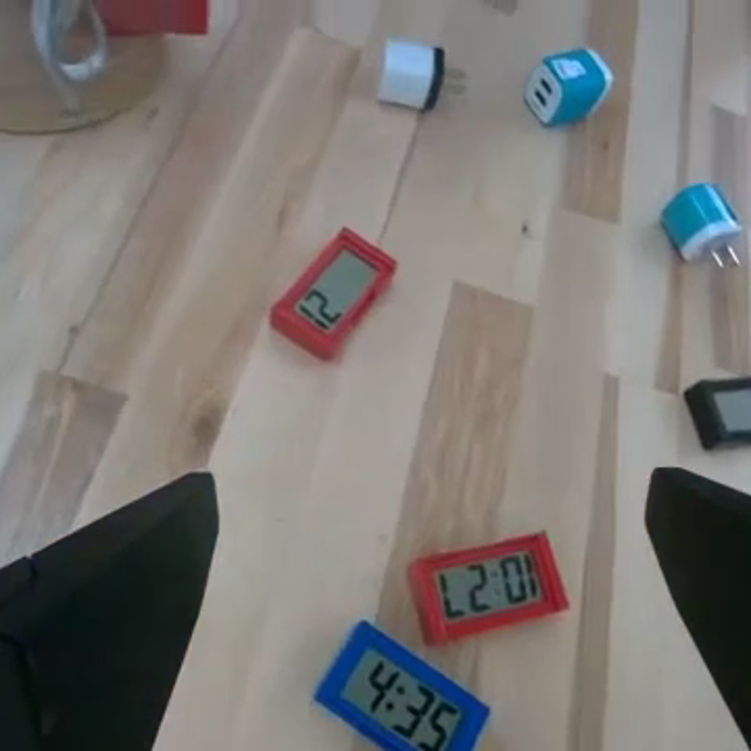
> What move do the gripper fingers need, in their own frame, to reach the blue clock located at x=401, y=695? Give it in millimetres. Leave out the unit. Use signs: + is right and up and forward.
[-2, -151, +111]
